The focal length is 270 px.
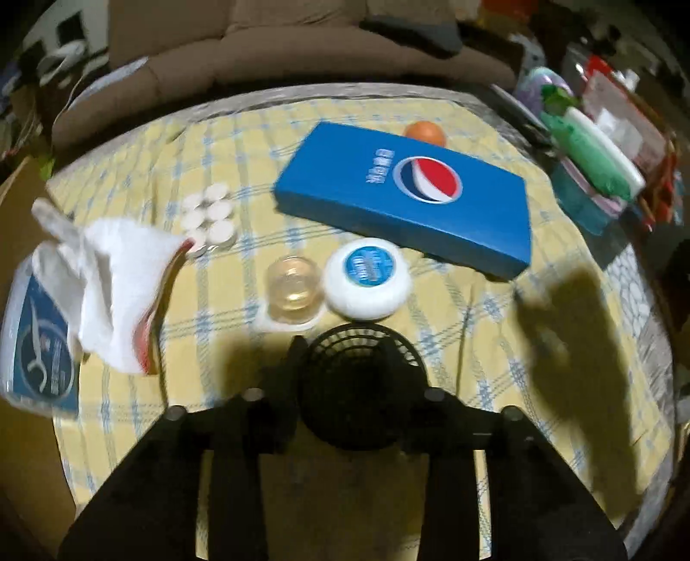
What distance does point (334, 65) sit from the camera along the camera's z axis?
58.3 centimetres

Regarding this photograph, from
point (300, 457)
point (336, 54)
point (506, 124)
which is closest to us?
point (300, 457)

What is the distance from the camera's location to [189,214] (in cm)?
15.5

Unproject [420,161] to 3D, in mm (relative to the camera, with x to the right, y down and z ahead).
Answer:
(49, -74, 153)

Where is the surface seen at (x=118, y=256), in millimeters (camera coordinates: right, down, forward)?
(-138, -14, 121)

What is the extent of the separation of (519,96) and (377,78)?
1.559ft

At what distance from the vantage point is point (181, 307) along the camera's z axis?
4.97 inches

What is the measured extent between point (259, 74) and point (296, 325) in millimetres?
744

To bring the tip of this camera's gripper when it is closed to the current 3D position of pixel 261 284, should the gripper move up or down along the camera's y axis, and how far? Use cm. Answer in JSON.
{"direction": "up", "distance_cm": 3.2}

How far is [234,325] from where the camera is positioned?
0.125 m

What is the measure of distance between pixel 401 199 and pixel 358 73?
74.7 centimetres

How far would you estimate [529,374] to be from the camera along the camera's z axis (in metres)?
0.123

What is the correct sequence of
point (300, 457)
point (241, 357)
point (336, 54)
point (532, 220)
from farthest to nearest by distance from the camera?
1. point (336, 54)
2. point (532, 220)
3. point (241, 357)
4. point (300, 457)

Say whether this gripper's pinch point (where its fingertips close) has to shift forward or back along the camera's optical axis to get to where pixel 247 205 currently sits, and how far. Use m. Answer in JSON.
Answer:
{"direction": "forward", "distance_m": 0.034}

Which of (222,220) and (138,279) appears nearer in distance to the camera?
(138,279)

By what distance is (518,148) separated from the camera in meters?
0.265

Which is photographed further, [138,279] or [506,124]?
[506,124]

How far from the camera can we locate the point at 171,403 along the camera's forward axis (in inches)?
3.94

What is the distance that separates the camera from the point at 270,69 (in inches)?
21.33

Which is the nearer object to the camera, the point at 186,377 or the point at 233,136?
the point at 186,377

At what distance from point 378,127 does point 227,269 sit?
19.7cm

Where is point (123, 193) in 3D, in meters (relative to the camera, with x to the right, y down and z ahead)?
(-0.189, -0.073, 0.162)

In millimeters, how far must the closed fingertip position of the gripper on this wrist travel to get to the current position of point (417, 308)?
45

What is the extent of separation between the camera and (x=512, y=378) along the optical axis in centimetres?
12.1

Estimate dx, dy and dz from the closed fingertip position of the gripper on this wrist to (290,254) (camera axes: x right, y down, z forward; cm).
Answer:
(-2.9, -4.8, 1.9)

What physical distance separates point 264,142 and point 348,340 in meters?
0.181

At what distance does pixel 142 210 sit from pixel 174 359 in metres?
0.120
